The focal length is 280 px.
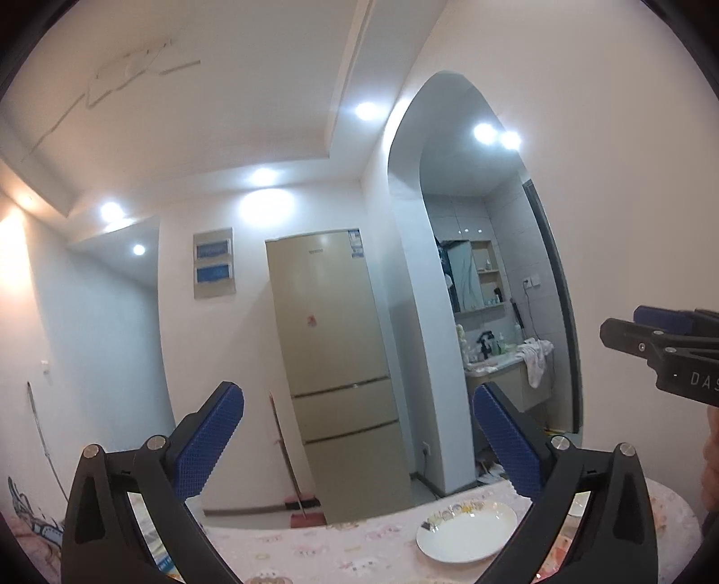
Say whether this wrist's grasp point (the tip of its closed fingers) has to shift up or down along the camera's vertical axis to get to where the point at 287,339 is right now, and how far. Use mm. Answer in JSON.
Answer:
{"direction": "down", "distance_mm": 143}

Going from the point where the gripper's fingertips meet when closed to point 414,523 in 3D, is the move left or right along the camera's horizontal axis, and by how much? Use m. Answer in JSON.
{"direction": "right", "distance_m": 0.123}

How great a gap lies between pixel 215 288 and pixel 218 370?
56.9 cm

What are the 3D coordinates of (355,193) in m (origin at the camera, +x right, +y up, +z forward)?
(-0.033, 0.888, 2.119)

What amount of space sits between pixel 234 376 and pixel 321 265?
95.7 cm

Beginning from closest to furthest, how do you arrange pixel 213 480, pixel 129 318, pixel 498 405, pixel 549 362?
pixel 498 405 < pixel 213 480 < pixel 549 362 < pixel 129 318

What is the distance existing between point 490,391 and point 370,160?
207.1 cm

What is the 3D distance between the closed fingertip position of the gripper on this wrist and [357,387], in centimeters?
126.2

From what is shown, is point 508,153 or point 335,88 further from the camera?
point 508,153

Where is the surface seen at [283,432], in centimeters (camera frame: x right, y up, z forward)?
(-45.5, -77.3, 148.5)

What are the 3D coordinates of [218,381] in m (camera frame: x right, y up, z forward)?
(-0.941, -0.519, 1.620)

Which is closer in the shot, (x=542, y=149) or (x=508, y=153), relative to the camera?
(x=542, y=149)

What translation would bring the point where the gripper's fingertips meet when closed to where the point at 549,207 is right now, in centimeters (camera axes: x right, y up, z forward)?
(53.4, 30.5, 47.7)

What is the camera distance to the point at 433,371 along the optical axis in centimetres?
151.5

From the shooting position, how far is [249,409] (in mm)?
1624

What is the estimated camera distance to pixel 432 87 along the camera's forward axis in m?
1.02

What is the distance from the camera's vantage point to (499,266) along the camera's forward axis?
89.57 inches

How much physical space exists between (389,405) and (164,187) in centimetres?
213.2

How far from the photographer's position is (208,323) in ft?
5.53

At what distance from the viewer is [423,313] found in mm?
1567

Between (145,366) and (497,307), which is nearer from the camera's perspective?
(497,307)

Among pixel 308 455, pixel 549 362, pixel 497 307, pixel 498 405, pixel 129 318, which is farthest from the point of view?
pixel 129 318

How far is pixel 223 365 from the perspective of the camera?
1653 mm

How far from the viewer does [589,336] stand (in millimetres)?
538

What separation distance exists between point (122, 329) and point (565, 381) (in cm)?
456.5

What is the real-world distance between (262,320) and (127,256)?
6.471ft

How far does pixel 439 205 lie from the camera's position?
229.2cm
